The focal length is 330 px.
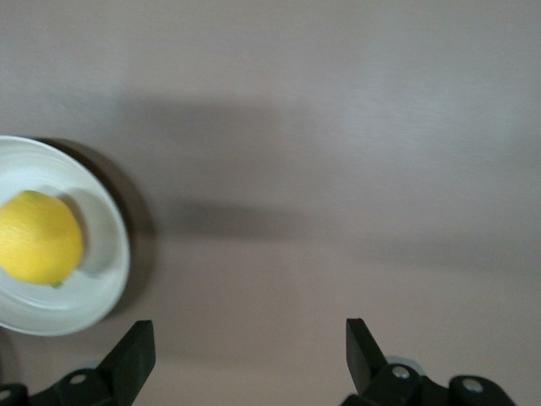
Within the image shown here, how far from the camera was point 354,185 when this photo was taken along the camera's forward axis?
298 millimetres

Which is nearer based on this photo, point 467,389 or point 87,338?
point 467,389

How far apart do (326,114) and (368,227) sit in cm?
11.0

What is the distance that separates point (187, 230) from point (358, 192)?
16.8 cm

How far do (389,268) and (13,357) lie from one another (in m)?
0.436

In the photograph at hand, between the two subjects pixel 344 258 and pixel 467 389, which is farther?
pixel 344 258

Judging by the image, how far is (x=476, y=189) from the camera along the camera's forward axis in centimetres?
29.1

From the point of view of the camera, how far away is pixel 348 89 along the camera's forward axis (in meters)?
0.278

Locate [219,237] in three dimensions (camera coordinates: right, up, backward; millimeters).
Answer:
(-52, -32, -321)

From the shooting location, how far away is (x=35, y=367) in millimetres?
380

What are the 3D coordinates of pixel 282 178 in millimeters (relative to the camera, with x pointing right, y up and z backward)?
(9, 23, -302)

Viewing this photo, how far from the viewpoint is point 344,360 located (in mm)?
345

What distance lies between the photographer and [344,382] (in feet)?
1.155

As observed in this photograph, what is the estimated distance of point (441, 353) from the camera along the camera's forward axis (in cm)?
33.4

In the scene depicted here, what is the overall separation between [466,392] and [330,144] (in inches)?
8.88

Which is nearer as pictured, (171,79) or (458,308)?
(171,79)

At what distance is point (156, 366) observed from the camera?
36.6 cm
